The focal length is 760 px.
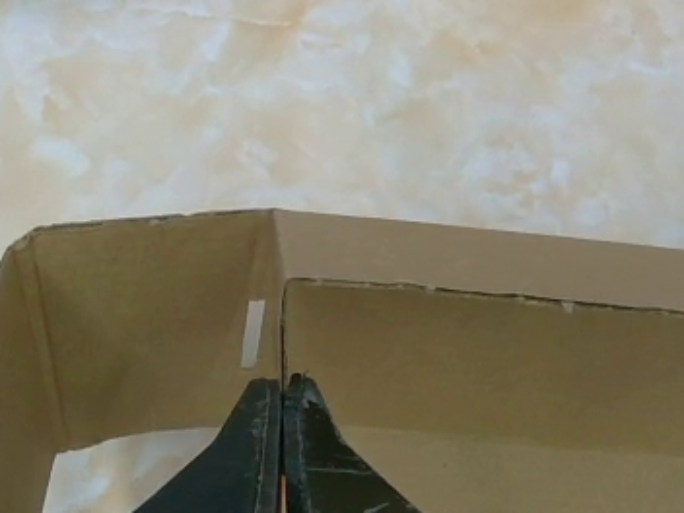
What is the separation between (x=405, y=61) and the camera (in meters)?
0.35

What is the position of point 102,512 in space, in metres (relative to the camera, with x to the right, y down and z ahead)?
(-0.081, 0.086, 0.246)

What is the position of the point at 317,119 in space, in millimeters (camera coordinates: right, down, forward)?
(-11, -59, 331)

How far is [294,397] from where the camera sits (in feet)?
0.42

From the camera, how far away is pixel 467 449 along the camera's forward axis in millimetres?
257

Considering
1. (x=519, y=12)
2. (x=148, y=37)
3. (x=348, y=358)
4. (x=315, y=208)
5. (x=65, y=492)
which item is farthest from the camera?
(x=519, y=12)

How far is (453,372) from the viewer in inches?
9.22

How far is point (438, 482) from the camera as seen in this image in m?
0.25

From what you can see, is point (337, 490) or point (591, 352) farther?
point (591, 352)

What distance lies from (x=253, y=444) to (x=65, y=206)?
8.62 inches

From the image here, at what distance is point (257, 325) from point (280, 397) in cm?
7.8

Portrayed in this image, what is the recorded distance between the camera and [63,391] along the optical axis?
0.20 meters

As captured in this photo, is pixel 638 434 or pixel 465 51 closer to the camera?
pixel 638 434

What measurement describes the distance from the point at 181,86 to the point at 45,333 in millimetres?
169

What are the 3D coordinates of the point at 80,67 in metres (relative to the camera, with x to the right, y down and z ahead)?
(-0.114, -0.082, 0.326)

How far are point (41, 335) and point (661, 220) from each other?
258mm

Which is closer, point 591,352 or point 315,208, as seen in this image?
point 591,352

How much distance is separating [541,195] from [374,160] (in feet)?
0.24

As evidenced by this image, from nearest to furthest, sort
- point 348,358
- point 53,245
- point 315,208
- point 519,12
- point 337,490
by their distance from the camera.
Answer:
point 337,490
point 53,245
point 348,358
point 315,208
point 519,12

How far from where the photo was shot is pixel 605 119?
0.35 m

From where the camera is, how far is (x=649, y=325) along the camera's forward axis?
228 mm

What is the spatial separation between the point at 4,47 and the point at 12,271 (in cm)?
19.5

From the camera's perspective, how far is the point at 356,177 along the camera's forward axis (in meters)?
0.32
